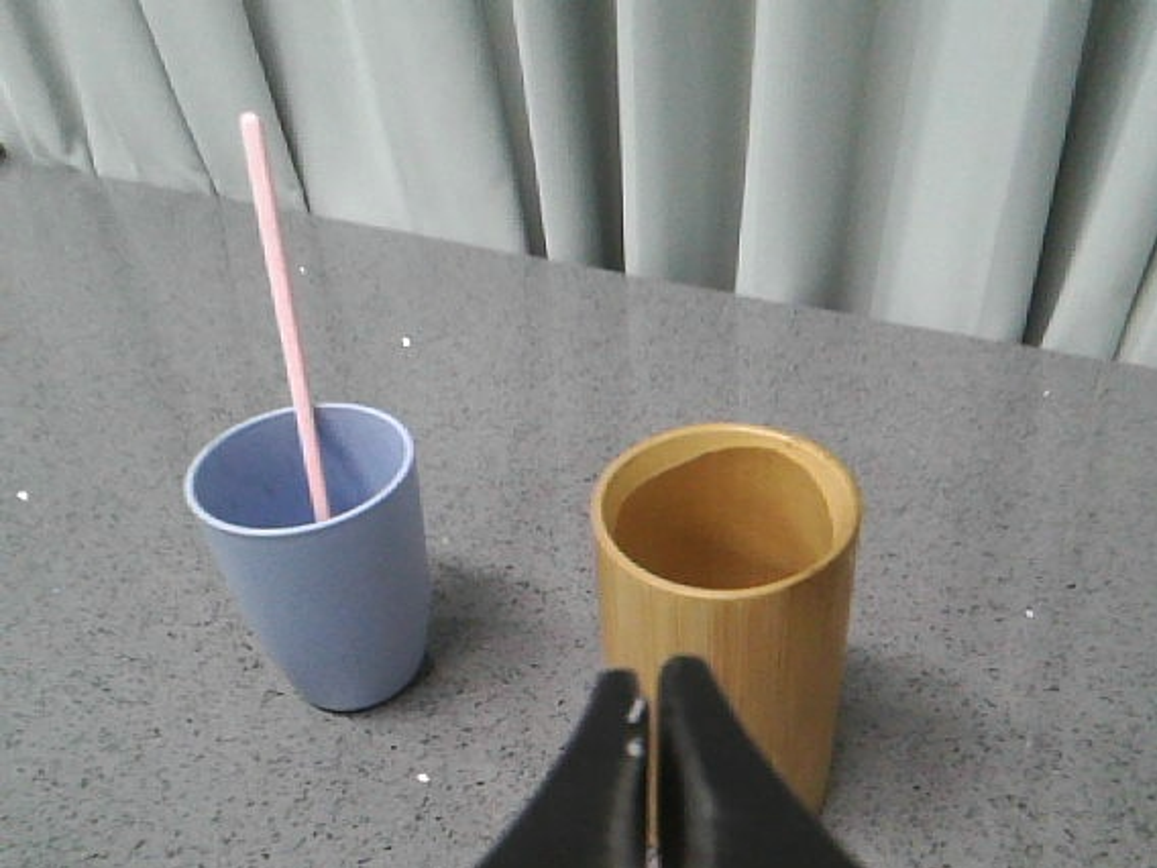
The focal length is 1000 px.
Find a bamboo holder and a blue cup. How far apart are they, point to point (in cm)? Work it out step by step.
Bamboo holder: pixel (726, 524), depth: about 34.3 cm
Blue cup: pixel (333, 591), depth: about 34.7 cm
Offset in the image plane: about 13.7 cm
Depth offset = 34.7 - 34.3 = 0.4 cm
Distance = sqrt(offset in the image plane^2 + depth offset^2) = sqrt(13.7^2 + 0.4^2) = 13.7 cm
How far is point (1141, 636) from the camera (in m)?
0.423
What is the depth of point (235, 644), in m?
0.430
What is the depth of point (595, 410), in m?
0.572
